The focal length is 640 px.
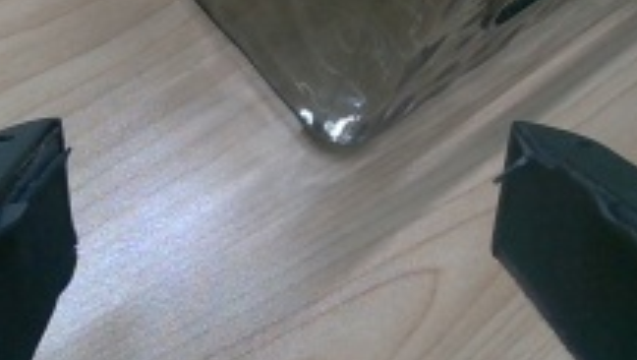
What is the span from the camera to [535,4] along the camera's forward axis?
6.48 inches

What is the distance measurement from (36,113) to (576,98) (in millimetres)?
150

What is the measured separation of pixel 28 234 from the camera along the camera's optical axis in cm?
8.4

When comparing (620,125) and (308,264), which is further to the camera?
(620,125)

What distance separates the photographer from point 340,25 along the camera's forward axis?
0.133m

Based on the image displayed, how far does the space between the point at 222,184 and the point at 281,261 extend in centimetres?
2.4

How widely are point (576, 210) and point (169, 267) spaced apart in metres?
0.090

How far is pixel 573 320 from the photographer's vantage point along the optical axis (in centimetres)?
9.1

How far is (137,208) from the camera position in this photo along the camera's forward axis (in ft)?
0.488

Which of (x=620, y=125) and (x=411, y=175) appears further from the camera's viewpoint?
(x=620, y=125)

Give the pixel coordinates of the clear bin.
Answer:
(325, 7)

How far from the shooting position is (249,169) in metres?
0.160

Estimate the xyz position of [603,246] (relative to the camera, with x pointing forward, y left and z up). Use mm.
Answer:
(84, -35, -8)

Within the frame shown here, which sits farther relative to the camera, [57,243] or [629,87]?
[629,87]

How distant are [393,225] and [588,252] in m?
0.077

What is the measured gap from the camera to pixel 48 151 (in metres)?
0.093

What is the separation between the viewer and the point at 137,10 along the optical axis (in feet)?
0.564

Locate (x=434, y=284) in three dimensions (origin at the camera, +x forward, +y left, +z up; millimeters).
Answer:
(158, -27, -25)
